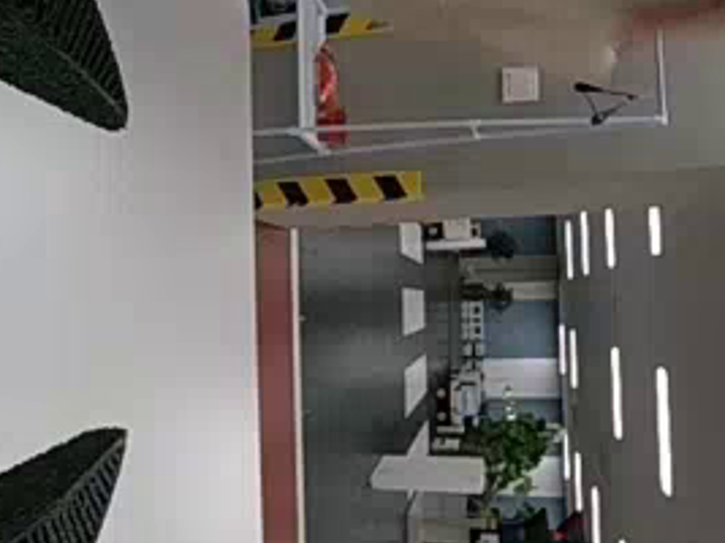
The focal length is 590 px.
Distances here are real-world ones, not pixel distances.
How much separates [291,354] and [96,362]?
9.068 feet

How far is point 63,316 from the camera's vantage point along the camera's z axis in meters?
0.35

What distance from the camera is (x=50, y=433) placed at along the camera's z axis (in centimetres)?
33.3

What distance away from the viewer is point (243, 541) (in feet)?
1.87

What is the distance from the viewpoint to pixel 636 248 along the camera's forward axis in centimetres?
683.0

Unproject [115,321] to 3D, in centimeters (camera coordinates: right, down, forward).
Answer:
(-16.6, 3.4, 39.4)

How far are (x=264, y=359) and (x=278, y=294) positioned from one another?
353mm

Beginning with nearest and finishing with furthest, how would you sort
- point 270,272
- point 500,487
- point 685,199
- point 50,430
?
point 50,430 < point 685,199 < point 270,272 < point 500,487

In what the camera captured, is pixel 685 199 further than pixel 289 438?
No

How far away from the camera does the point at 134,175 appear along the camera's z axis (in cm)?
42.3

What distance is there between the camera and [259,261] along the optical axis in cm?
270.9

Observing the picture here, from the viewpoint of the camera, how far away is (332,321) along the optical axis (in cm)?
392.4

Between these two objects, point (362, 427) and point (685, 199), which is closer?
point (685, 199)

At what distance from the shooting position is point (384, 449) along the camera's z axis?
5404 mm

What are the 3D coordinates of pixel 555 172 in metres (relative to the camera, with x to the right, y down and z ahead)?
(0.665, -0.342, 2.035)

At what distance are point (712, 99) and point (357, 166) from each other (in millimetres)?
1213

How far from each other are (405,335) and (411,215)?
166.55 inches

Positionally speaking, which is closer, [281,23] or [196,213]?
[196,213]

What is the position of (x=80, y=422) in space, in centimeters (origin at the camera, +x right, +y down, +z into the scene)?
(-17.4, 9.3, 35.8)

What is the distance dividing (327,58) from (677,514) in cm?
573.8

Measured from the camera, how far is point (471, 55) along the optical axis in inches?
83.77

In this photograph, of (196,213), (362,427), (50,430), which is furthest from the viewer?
(362,427)

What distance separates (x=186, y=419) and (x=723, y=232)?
469.3 centimetres
